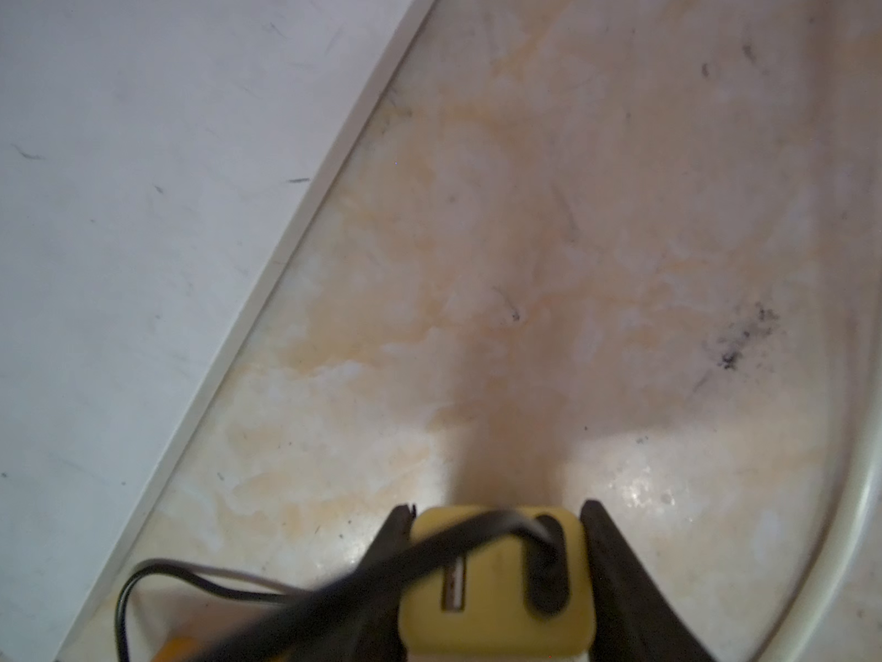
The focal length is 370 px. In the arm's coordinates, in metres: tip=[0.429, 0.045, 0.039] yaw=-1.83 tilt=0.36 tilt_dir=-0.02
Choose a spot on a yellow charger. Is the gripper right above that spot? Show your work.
Yellow charger: at (499, 625)
Going straight down, the gripper lands at: (495, 536)
Gap right in the image ≈ 0.003 m
Gap up in the image ≈ 0.001 m
Image right, in the arm's axes = (cos(yaw), sin(yaw)) = (cos(-1.83), sin(-1.83)) = (-0.256, -0.967)
Image up, in the arm's axes = (-sin(yaw), cos(yaw)) = (0.967, -0.256)
Move = gap right × image right + gap up × image up = 0.003 × (-0.256, -0.967) + 0.001 × (0.967, -0.256) = (0.000, -0.003) m
Goal = tip + move = (0.429, 0.045) + (0.000, -0.003) = (0.429, 0.042) m
Length of the move = √(0.000² + (-0.003)²) = 0.003 m
Lined up (within 0.02 m)? 0.003 < 0.02, so yes
